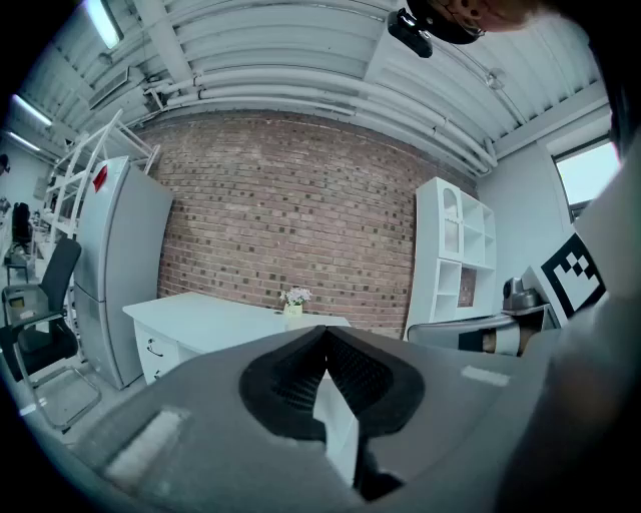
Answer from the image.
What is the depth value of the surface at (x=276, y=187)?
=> ~107.8 centimeters
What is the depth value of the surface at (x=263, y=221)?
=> ~104.9 centimeters
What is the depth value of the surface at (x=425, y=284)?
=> ~99.3 centimeters
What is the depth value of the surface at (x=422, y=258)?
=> ~106.8 centimeters
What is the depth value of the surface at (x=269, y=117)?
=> ~110.8 centimeters
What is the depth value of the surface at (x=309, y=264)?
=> ~108.0 centimeters
